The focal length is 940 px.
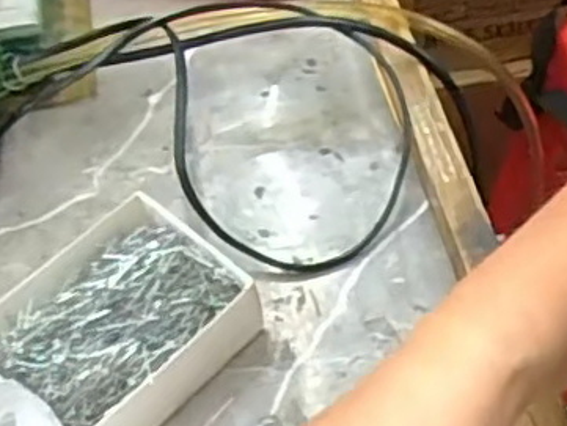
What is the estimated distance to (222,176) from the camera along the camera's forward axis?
484mm

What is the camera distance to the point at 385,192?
466mm

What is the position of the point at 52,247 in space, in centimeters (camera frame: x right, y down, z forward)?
(-11.3, 1.7, 46.8)

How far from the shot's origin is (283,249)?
45.2cm

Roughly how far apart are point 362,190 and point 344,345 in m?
0.086

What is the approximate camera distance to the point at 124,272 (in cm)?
40.4

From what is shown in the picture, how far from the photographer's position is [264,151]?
49.3cm

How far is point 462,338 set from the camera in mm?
288

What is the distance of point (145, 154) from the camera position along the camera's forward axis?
501 mm

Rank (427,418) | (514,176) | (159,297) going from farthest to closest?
(514,176)
(159,297)
(427,418)

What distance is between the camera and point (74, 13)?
22.41 inches

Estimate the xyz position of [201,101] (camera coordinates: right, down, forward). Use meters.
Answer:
(-0.045, -0.062, 0.519)

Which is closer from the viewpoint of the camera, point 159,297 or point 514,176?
point 159,297

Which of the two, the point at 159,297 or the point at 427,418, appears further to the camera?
the point at 159,297

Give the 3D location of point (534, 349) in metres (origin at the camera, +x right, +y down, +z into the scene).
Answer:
(0.077, 0.042, 0.285)

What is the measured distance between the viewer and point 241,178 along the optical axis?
48.2 centimetres

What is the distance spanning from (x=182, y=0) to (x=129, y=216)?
0.189 m

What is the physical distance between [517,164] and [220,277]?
554mm

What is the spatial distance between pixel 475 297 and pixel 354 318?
135 mm

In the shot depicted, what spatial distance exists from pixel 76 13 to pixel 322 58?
0.158 metres

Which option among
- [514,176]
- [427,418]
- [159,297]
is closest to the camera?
[427,418]
